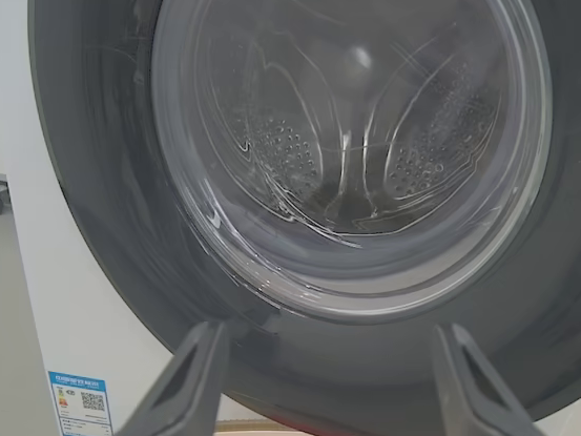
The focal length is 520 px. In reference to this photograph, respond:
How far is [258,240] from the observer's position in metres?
0.43

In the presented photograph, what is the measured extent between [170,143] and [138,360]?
0.749ft

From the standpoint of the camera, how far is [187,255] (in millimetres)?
415

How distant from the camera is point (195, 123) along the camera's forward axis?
416mm

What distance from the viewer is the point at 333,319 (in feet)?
1.27

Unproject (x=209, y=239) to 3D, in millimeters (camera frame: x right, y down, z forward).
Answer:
(-63, 17, 420)

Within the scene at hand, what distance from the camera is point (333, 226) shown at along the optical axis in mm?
435

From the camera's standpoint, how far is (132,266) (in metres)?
0.41

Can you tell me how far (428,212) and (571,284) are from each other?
0.15 m

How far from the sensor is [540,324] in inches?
11.10

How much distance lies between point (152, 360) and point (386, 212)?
27.1 cm

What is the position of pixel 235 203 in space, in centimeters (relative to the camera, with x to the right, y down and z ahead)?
(-4.3, -1.1, 43.6)

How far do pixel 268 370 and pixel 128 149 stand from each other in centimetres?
19.4

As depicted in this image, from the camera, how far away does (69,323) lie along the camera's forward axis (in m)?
0.51

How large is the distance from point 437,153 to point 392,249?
0.269 feet

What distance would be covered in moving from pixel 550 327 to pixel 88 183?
1.098ft

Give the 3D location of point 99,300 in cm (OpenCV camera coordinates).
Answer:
(-17.5, 7.7, 48.7)

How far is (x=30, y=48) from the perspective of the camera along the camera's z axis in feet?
1.25
